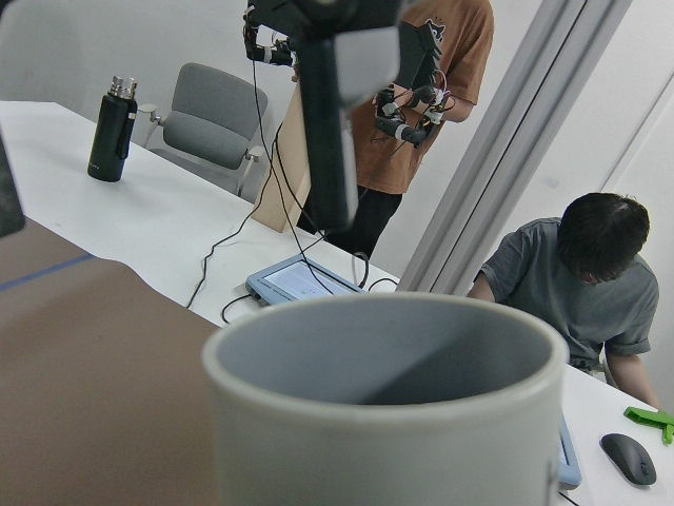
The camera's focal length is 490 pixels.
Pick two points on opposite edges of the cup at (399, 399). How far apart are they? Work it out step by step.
Real span ≈ 8.9 cm
Edge pixels: (212, 399), (559, 399)
Apparent span = 559 − 212 = 347 px
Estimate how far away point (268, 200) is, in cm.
119.3
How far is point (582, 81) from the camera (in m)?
0.39
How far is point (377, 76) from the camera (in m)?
0.26
